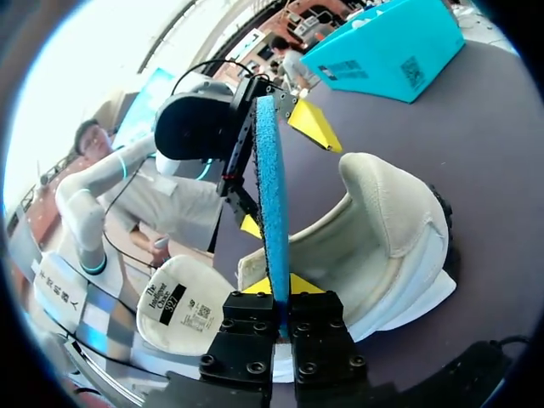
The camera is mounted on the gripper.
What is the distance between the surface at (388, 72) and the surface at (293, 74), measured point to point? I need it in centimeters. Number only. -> 176.6
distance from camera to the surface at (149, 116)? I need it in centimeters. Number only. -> 98.7
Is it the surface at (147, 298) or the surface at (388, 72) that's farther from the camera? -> surface at (388, 72)
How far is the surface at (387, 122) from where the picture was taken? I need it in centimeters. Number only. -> 22.2
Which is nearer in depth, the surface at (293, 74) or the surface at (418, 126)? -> surface at (418, 126)
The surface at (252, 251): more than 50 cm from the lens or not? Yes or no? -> no
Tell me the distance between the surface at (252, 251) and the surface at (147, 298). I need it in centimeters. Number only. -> 28.2
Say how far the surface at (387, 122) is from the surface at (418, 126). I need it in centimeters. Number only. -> 6.0
